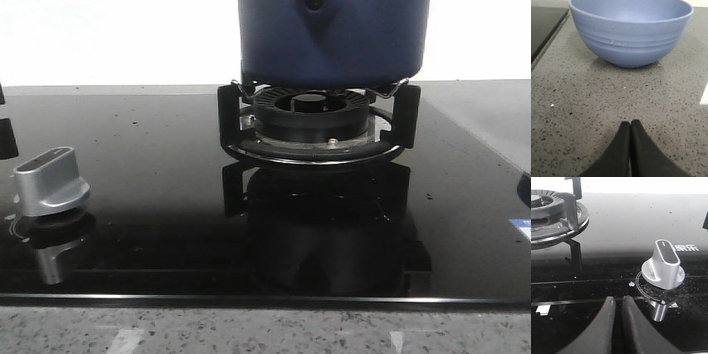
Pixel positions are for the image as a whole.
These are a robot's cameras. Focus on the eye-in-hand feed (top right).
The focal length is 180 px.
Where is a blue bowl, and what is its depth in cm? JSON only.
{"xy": [630, 31], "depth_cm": 17.3}
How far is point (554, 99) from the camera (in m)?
0.183
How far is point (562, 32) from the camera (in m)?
0.325
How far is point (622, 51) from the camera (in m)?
0.192
